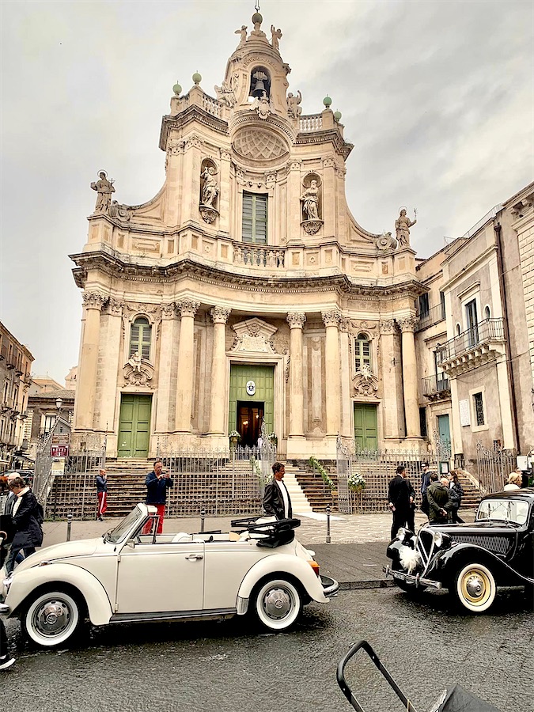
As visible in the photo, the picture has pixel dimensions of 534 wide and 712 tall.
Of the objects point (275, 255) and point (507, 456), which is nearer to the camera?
point (507, 456)

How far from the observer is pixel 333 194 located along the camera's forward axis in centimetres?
2764

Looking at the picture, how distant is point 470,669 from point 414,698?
0.90 meters

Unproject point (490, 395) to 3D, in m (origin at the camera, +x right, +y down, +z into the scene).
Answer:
(8.59, 1.53, 19.73)

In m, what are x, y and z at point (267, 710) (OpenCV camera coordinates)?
(0.00, 2.59, 3.75)

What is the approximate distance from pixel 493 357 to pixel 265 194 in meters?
15.6

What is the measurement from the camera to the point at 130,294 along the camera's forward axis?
80.4ft

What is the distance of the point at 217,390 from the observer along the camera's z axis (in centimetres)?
2398

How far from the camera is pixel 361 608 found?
21.5ft

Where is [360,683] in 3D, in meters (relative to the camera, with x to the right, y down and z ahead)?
(0.77, 2.72, 4.26)

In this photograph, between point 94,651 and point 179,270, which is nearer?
point 94,651

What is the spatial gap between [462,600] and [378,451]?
764 inches

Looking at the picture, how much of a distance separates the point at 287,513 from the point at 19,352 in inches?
1927

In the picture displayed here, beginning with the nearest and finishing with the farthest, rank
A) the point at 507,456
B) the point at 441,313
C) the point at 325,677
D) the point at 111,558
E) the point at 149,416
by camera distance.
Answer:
the point at 325,677 < the point at 111,558 < the point at 507,456 < the point at 149,416 < the point at 441,313

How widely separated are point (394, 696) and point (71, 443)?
20199 mm

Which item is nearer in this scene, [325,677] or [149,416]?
[325,677]

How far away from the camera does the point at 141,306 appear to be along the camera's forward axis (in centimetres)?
2462

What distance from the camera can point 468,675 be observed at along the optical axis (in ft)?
14.5

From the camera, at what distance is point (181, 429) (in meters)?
22.5

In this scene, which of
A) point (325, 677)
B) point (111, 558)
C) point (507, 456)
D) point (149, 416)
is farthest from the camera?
point (149, 416)

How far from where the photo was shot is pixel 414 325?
2673 centimetres

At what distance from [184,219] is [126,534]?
71.6 ft

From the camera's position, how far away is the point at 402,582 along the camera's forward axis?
7.05m
